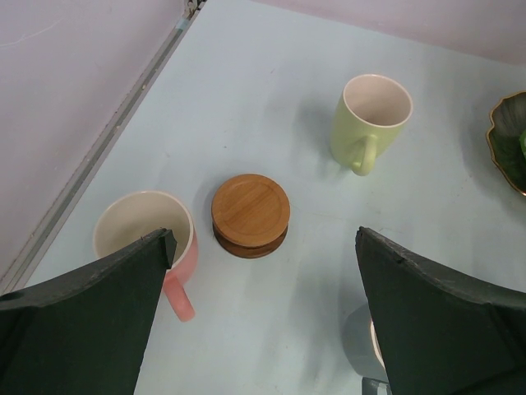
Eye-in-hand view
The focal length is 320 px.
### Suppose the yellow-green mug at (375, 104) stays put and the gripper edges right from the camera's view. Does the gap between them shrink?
yes

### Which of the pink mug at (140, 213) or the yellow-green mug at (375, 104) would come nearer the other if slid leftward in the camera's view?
the yellow-green mug

